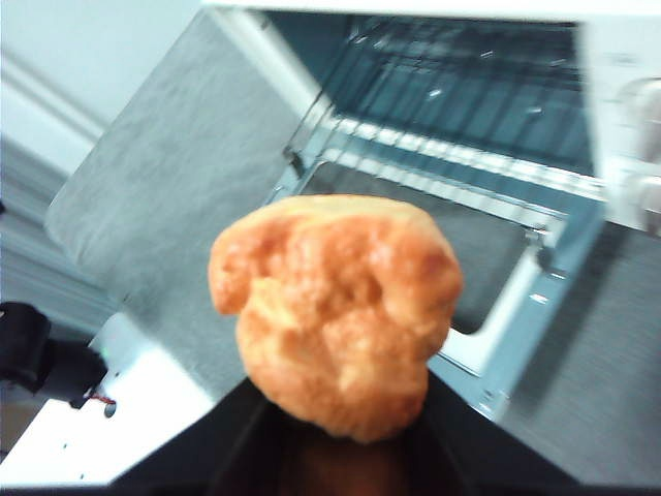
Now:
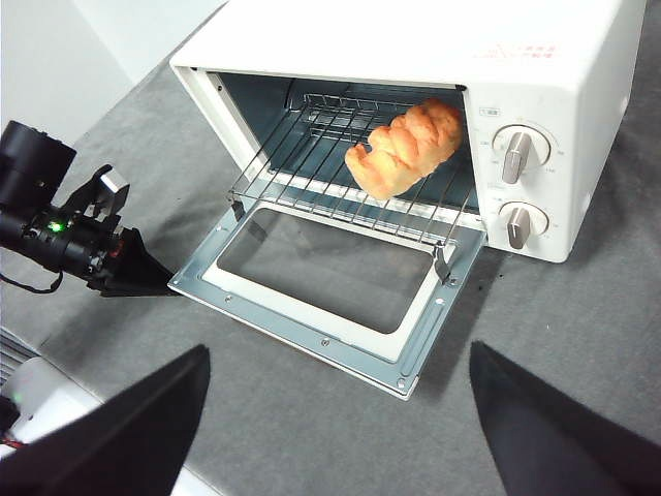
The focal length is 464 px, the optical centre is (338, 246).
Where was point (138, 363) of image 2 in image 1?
[209, 329]
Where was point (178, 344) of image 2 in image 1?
hidden
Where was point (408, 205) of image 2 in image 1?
[500, 162]
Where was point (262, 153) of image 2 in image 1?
[324, 95]
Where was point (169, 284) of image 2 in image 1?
hidden
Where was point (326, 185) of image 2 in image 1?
[398, 135]
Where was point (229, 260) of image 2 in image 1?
hidden
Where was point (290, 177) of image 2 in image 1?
[356, 124]
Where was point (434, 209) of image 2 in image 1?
[534, 168]
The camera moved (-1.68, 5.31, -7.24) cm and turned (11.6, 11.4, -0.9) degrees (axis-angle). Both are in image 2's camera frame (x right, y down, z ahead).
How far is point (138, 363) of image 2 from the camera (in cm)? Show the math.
Same point in image 1: (209, 329)
Lens distortion: small
With the camera's turn undone = (209, 329) rotated by (-11.6, -11.4, 0.9) degrees = (88, 440)
Parallax in y = 440 - 363 = 77 px
Pixels from centre = 440 - 246 = 194 px
Depth = (focal length * move down - pixels from centre * move ahead) / parallax = (464 * 5.31 - 194 * (-7.24)) / 77 = (2463.84 - (-1404.56)) / 77 = 3868.4 / 77 = 50.2 cm
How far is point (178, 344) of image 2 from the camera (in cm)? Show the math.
Same point in image 1: hidden, so can't triangulate
Depth ≈ 49.6 cm
